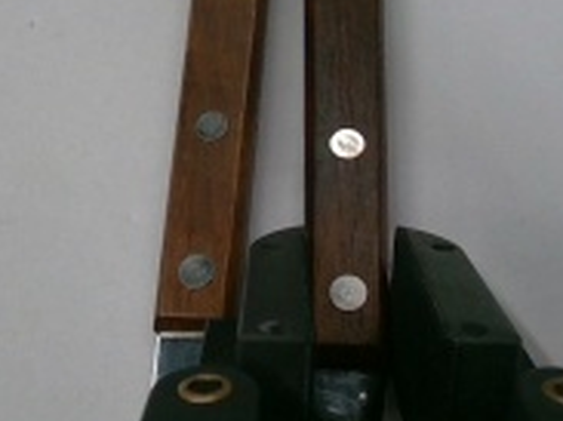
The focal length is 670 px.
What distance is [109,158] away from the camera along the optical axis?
13.1 cm

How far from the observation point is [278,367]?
0.07 m

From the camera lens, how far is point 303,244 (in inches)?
3.73

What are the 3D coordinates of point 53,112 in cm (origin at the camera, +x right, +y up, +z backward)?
(-4.7, 2.0, -13.7)

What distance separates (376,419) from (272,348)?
2.2cm

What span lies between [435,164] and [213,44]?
1.86 inches

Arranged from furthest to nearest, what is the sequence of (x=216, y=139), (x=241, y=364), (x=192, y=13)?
(x=192, y=13), (x=216, y=139), (x=241, y=364)

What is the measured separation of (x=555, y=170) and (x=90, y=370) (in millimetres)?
90

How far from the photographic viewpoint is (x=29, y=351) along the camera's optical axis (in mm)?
115

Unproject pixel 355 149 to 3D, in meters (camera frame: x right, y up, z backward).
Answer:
(0.011, 0.009, -0.099)

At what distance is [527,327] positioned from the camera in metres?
0.11

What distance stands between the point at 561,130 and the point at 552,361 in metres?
0.04

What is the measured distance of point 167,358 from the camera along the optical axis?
0.10 m

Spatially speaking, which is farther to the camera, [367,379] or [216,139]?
[216,139]

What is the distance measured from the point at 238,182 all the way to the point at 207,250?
12mm

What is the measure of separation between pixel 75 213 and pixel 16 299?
0.062 feet

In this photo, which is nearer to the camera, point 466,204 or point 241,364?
point 241,364

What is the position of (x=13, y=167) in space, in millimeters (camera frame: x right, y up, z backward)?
(-53, 8, -133)

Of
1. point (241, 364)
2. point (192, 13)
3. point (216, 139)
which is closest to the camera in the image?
point (241, 364)

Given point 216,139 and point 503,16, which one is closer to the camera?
point 216,139

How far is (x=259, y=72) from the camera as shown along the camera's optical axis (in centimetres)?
13.2

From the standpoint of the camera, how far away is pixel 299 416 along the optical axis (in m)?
0.07

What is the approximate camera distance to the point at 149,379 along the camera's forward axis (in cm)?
11.0
